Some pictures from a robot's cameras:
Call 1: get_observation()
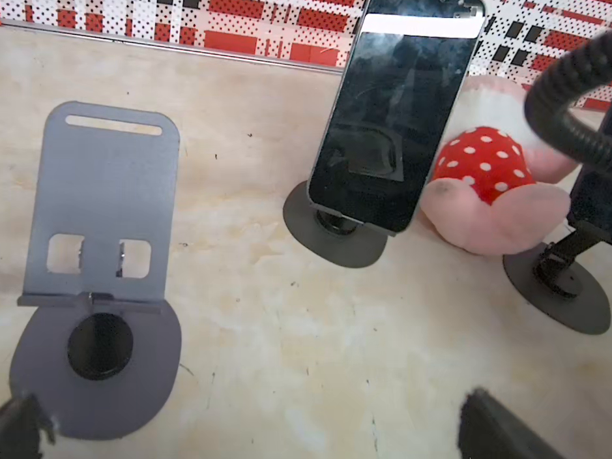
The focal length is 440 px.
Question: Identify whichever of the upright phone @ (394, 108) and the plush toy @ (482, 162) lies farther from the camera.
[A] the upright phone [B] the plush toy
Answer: [B]

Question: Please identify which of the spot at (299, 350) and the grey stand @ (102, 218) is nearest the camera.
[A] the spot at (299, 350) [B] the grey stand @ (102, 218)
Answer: [B]

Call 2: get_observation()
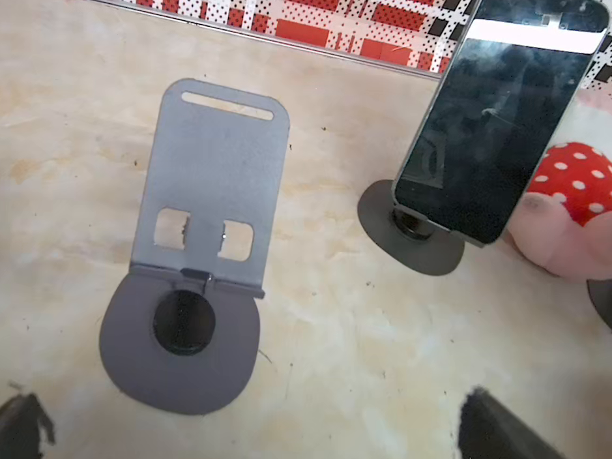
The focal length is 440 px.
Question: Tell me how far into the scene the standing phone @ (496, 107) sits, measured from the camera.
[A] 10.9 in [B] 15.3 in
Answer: [A]

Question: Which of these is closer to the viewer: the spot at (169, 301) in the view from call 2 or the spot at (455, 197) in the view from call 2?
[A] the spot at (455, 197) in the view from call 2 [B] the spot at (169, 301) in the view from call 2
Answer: [B]

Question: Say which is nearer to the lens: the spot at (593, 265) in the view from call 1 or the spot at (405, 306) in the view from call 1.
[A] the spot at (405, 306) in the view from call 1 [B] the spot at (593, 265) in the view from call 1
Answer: [A]

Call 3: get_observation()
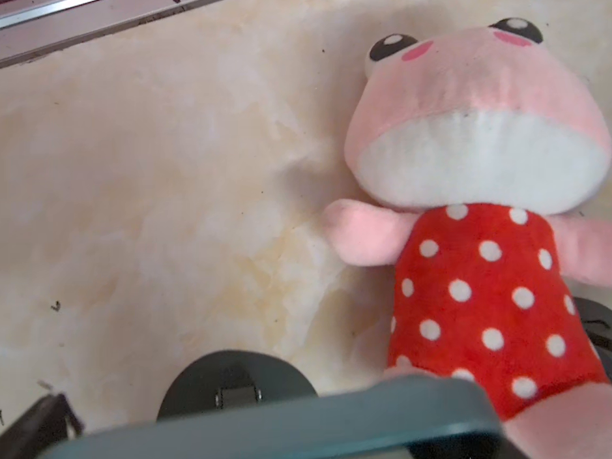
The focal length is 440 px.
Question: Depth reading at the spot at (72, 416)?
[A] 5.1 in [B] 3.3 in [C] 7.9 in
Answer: [C]

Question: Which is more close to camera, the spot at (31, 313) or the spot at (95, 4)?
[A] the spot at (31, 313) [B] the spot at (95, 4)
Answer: [A]

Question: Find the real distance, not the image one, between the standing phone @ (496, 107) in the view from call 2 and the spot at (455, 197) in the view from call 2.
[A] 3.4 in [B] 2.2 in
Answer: [B]

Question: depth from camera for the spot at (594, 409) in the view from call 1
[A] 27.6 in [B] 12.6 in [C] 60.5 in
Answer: [B]

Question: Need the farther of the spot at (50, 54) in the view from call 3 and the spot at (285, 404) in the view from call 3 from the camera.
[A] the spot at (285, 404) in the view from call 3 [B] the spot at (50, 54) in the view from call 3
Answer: [B]

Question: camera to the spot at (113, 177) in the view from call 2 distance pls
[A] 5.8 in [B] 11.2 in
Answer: [B]

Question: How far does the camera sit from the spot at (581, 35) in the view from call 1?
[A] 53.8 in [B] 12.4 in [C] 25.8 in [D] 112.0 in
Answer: [C]

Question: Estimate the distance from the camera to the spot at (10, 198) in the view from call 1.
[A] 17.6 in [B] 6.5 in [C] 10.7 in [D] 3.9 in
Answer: [C]

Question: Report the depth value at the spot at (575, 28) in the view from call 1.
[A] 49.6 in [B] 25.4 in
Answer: [B]

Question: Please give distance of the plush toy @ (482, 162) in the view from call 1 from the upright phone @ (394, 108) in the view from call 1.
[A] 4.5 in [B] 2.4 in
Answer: [A]

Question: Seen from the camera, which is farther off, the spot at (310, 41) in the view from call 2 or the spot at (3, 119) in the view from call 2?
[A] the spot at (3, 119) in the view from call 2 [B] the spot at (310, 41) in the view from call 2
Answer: [B]

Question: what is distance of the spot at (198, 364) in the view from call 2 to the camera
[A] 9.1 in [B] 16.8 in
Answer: [A]

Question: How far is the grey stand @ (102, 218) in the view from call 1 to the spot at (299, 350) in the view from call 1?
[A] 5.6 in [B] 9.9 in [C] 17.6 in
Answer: [A]

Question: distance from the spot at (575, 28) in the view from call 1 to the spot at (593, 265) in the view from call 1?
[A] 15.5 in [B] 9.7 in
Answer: [A]

